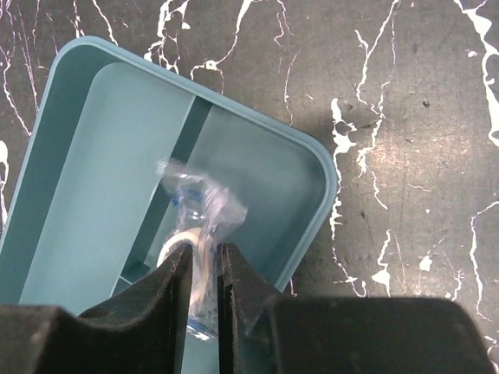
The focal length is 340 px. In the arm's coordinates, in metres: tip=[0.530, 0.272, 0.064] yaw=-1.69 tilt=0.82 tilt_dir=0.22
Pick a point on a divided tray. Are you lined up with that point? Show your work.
Divided tray: pixel (75, 199)
Going straight down, the gripper lands at: (213, 243)
Error right in the image ≈ -0.101 m
Error up in the image ≈ 0.015 m
Image right, in the arm's axes = (cos(yaw), sin(yaw)) = (cos(-1.69), sin(-1.69)) = (-0.119, -0.993)
Image up, in the arm's axes = (-sin(yaw), cos(yaw)) = (0.993, -0.119)
Move = error right × image right + error up × image up = -0.101 × (-0.119, -0.993) + 0.015 × (0.993, -0.119) = (0.027, 0.099) m
Target = tip + move = (0.530, 0.272) + (0.027, 0.099) = (0.557, 0.371) m
Distance to move = √(0.027² + 0.099²) = 0.103 m
Lined up (within 0.02 m)? 0.103 ≥ 0.02, so no
